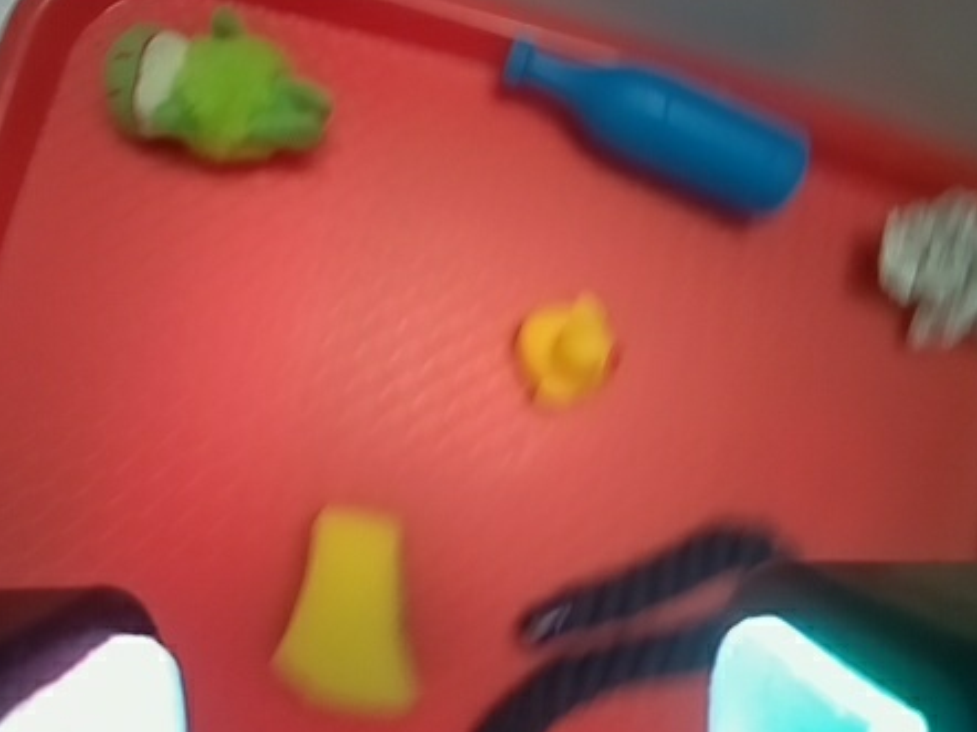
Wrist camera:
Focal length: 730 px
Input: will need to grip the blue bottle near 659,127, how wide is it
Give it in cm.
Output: 3.3 cm
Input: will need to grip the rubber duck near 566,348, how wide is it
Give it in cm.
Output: 3.2 cm
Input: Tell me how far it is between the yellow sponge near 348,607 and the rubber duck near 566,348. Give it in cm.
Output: 10.9 cm
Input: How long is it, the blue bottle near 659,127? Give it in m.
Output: 0.112 m
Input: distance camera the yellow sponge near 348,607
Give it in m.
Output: 0.220 m
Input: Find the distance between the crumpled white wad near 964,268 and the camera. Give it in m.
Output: 0.255 m
